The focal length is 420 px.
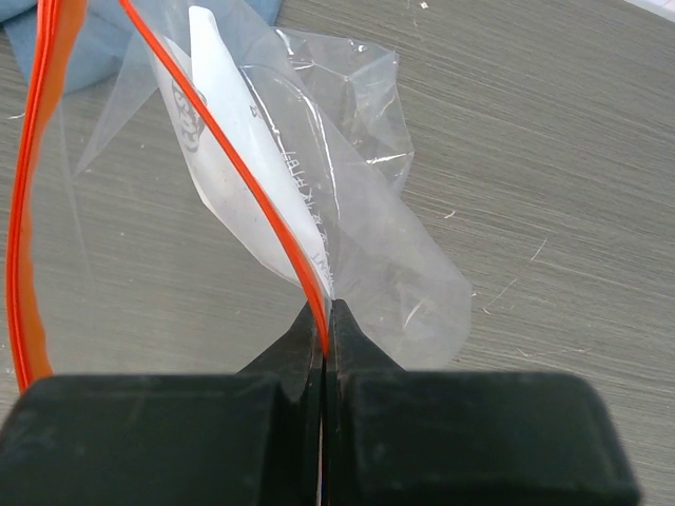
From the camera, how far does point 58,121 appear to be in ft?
1.01

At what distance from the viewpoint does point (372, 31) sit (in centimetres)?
38.1

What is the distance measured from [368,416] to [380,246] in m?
0.31

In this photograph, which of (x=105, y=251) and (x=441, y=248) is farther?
(x=441, y=248)

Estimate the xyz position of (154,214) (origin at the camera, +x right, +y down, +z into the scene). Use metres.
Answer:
(-0.134, -0.033, 0.311)

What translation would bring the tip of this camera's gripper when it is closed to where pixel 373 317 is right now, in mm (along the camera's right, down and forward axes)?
(36, 30, 180)

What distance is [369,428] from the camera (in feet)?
0.11

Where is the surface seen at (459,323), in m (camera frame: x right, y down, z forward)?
(0.108, 0.055, 0.349)

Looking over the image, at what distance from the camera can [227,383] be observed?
0.03 m

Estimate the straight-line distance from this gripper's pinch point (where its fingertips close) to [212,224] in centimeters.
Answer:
19.7

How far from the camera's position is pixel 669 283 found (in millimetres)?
405

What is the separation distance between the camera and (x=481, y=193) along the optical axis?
376 mm

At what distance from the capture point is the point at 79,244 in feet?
0.97

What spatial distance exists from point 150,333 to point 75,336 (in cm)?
4.9

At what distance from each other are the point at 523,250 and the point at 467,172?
87mm

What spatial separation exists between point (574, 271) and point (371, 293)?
201mm

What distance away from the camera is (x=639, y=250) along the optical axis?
40.4 centimetres

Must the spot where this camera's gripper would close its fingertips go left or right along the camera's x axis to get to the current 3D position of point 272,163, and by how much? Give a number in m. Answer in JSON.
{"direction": "left", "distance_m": 0.019}

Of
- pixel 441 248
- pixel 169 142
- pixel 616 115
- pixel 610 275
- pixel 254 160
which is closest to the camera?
pixel 254 160

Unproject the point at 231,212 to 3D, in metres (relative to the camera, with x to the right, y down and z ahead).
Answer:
(-0.037, -0.017, 0.152)

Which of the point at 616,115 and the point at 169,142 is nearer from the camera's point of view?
the point at 169,142

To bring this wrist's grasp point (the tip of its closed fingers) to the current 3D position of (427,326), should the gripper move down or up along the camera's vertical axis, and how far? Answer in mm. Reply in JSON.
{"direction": "down", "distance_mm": 39}

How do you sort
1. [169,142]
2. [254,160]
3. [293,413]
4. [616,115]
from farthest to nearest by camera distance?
[616,115] → [169,142] → [254,160] → [293,413]

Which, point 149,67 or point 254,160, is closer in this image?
point 254,160

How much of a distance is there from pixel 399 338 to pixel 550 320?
5.75 inches

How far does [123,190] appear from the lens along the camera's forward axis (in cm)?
30.9

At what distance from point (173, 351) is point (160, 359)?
1.0cm
